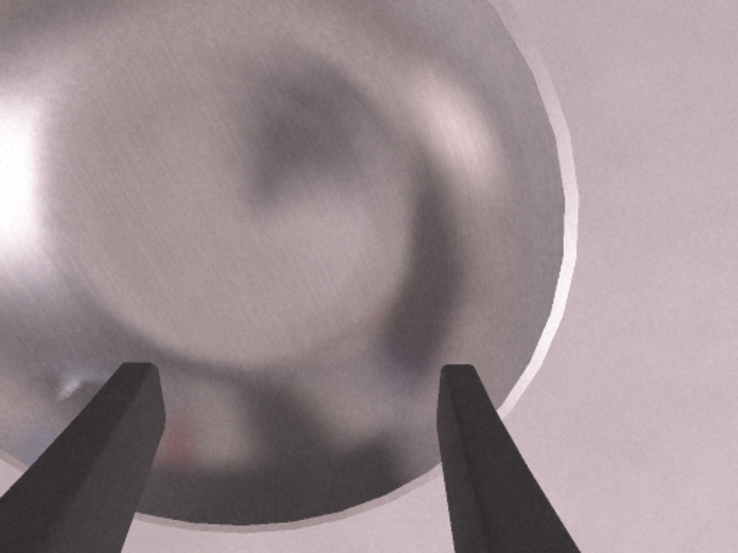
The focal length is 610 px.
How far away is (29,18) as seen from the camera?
140 millimetres

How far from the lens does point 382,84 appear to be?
0.503 ft

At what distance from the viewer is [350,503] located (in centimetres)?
17.5

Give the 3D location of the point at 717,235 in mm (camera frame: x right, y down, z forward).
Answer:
(101, -12, 179)

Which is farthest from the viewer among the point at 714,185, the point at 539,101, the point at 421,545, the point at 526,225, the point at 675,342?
the point at 421,545

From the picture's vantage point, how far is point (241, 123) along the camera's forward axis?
0.162m

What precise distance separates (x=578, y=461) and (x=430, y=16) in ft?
0.515

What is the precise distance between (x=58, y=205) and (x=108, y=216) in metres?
0.013

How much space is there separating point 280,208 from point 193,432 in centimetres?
7.4

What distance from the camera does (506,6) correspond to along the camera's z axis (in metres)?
0.120

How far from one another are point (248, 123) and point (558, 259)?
0.086m

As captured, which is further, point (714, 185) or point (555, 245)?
point (714, 185)

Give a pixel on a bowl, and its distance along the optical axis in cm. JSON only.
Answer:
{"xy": [276, 236], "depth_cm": 17.5}

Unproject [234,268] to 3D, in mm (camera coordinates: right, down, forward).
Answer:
(-39, -2, 179)

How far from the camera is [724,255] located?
0.182 metres

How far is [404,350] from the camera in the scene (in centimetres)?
18.0

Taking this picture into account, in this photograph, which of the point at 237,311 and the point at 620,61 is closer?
the point at 620,61

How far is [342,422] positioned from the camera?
18.5cm
